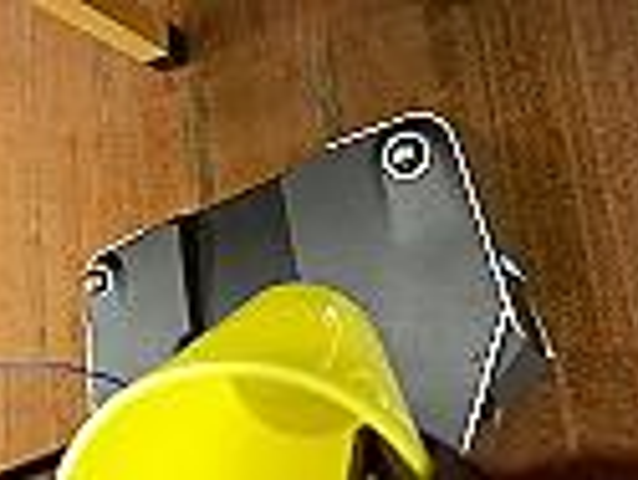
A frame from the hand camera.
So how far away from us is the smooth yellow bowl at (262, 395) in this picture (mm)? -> The camera sees the smooth yellow bowl at (262, 395) at a depth of 163 mm.
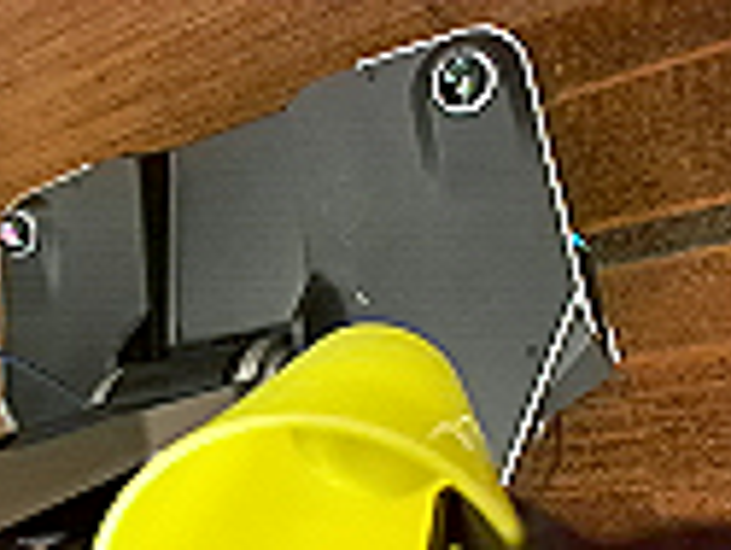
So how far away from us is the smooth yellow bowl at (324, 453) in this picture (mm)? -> The camera sees the smooth yellow bowl at (324, 453) at a depth of 155 mm.
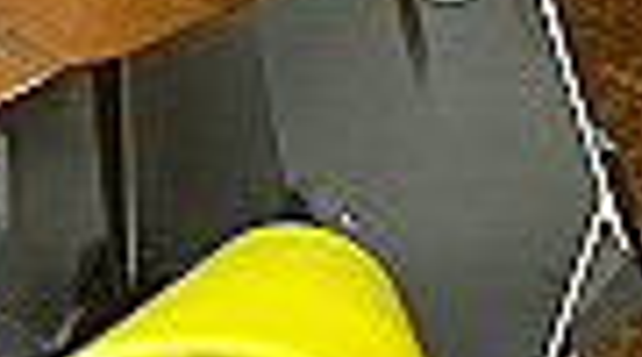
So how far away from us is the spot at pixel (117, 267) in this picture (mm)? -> The camera sees the spot at pixel (117, 267) at a depth of 596 mm.
